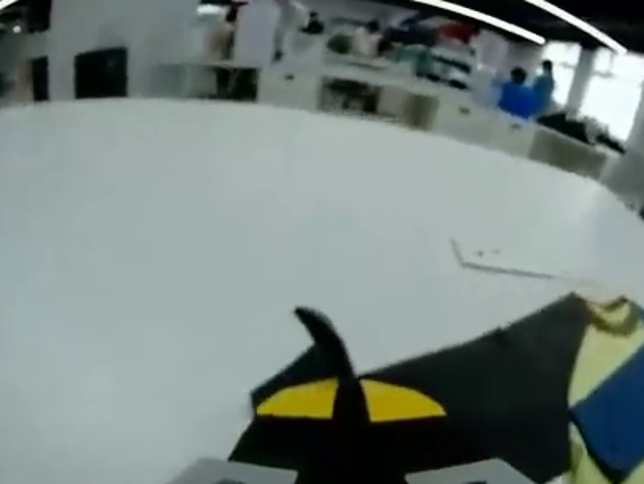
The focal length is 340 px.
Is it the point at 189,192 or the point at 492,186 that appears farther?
the point at 492,186

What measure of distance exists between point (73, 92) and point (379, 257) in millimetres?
2367

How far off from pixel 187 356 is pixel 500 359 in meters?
0.236

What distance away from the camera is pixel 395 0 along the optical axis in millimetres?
4761

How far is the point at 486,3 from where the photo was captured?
171.52 inches

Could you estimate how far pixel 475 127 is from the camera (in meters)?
1.965

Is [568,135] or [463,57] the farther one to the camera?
[463,57]

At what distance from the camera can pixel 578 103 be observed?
405.7 cm

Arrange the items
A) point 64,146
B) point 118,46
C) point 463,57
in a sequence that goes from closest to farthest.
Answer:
point 64,146, point 118,46, point 463,57

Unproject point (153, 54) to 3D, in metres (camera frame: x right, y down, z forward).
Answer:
(-1.259, -1.350, 1.965)

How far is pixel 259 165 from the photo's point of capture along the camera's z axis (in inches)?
19.72

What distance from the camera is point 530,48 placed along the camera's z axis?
181.03 inches

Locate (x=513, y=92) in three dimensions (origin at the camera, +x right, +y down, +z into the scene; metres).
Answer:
(1.388, -1.105, 2.018)

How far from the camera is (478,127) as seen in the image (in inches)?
77.31

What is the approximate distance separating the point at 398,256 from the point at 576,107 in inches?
236.77

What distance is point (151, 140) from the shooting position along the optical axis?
563mm

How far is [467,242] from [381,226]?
0.359 ft

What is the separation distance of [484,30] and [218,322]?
6569 mm

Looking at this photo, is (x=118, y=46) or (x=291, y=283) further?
(x=118, y=46)

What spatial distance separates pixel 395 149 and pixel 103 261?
1.871ft

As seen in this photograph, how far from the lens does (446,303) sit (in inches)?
11.38

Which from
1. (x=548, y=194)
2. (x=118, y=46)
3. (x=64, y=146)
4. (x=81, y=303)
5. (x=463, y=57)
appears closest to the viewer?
(x=81, y=303)

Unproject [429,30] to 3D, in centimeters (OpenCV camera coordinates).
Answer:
(182.6, -373.6, 490.0)
